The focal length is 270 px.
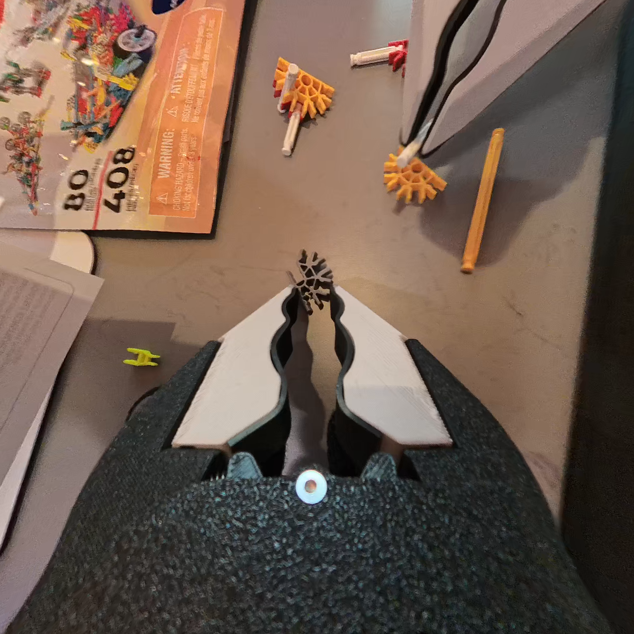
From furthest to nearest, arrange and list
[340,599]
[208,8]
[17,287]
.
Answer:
[208,8]
[17,287]
[340,599]

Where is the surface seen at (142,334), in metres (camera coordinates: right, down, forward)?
(-0.112, 0.011, 0.170)

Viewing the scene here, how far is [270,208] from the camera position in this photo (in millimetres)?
172

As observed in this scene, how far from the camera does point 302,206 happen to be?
6.65 inches

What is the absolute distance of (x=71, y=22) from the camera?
0.711ft

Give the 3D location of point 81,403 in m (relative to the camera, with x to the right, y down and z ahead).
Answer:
(-0.149, 0.055, 0.168)

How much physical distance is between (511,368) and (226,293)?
6.50 inches

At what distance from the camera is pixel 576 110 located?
15.3cm

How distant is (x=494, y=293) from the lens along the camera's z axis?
14.4cm

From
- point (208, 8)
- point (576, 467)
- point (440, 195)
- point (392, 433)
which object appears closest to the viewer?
point (392, 433)

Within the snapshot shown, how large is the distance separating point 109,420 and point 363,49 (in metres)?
0.294

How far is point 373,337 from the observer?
9.6 centimetres

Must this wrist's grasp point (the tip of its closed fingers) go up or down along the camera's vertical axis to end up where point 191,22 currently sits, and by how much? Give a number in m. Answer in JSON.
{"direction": "up", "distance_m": 0.188}

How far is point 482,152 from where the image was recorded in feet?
0.518

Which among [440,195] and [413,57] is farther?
[440,195]

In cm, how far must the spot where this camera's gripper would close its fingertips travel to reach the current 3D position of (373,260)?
3.8

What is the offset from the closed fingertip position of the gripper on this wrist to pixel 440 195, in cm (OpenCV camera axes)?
(7.3, -5.6, 0.6)

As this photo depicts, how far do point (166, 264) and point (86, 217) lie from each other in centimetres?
6.9

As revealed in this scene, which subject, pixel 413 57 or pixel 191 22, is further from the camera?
pixel 191 22

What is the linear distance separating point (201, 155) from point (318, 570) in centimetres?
20.9

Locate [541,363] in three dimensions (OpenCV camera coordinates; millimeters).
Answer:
(114, 24, 135)

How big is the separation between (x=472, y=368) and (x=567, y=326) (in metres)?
0.051

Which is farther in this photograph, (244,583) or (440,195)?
(440,195)

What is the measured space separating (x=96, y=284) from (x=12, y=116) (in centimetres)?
22.0

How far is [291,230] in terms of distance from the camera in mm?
168

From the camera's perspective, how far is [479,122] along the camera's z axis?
0.161m

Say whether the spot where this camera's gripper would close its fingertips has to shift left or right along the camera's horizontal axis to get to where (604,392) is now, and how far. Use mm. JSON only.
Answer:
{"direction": "right", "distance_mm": 129}
